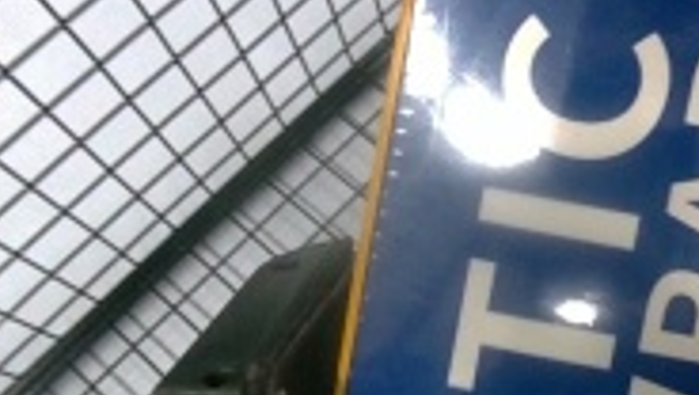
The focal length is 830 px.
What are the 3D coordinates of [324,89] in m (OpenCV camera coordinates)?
(-0.005, -0.029, 0.234)

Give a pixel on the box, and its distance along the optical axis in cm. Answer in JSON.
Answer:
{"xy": [655, 286], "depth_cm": 6.0}

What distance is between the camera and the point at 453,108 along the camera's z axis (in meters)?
0.06

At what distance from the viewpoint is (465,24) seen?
0.06m

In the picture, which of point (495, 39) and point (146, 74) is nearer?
point (495, 39)

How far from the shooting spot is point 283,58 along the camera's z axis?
243mm

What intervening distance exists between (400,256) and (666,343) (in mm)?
22

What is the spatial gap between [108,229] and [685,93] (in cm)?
19.4

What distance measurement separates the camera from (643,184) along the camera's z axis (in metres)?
0.06

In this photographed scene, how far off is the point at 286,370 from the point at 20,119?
199mm

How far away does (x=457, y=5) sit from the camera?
64mm

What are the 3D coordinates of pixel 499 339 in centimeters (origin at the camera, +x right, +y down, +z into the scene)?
(1.2, 1.1, 6.3)

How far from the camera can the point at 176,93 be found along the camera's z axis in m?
0.24

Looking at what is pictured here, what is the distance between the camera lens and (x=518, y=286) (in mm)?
62

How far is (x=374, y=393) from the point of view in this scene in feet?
0.22
